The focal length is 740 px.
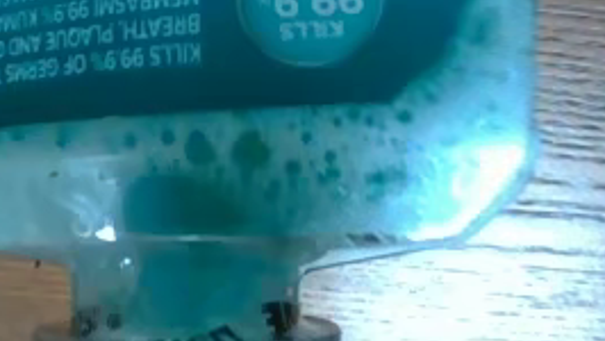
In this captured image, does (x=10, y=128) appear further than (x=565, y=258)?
No

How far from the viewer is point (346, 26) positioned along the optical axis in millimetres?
65

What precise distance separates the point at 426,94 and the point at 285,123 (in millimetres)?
13

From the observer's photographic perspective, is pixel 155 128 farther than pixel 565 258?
No

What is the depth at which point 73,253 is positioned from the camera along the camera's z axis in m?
0.069

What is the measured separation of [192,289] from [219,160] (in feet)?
0.043

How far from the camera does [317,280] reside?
0.193m

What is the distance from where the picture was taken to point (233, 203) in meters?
0.065

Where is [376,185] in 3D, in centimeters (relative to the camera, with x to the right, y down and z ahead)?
(0.6, 0.1, 6.8)

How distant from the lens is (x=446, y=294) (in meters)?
0.200

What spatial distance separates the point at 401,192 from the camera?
2.69 inches

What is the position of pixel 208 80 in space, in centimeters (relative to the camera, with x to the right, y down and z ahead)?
(-0.8, -0.8, 6.4)

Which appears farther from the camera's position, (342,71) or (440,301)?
(440,301)

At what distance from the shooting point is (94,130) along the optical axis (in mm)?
64

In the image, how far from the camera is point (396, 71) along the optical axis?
2.62 inches

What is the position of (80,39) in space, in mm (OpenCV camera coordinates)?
(-20, -12, 65)

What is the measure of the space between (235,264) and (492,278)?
14.1 centimetres

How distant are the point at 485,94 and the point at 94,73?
0.115 feet

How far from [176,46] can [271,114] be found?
0.034 feet

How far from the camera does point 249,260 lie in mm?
70
